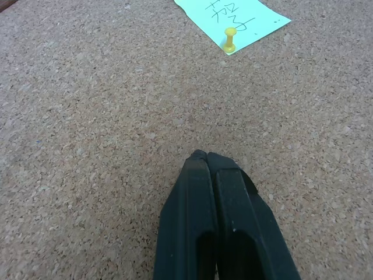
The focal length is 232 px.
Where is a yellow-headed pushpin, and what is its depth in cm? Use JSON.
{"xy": [231, 40], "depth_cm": 13.9}
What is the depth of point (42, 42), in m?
0.152
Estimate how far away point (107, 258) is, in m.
0.091
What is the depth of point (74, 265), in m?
0.090
